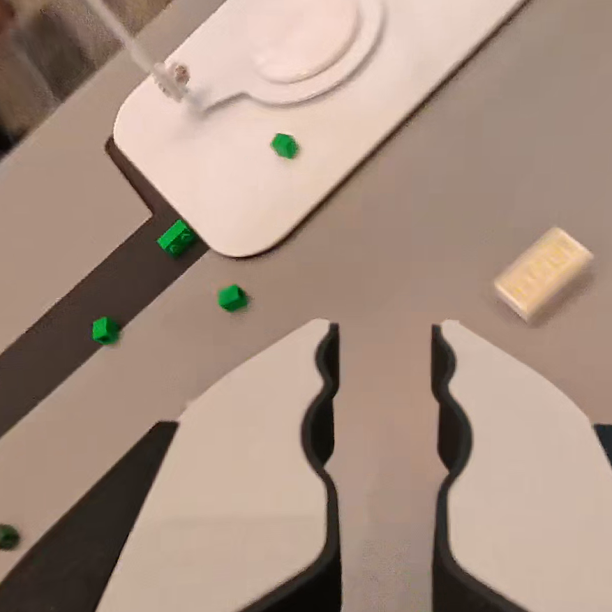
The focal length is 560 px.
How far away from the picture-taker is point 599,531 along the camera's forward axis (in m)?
0.068

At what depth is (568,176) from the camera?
0.223 m

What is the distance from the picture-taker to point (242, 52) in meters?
0.342

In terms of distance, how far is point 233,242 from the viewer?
0.285 m

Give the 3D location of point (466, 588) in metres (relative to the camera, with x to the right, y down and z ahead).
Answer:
(0.020, 0.035, 0.064)

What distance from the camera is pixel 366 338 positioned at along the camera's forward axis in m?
0.233

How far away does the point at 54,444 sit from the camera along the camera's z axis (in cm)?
28.4

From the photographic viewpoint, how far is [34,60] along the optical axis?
6.440 feet

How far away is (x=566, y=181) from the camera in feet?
0.731

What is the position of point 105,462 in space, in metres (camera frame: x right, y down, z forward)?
(-0.088, 0.073, 0.265)

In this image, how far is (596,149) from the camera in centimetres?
22.3
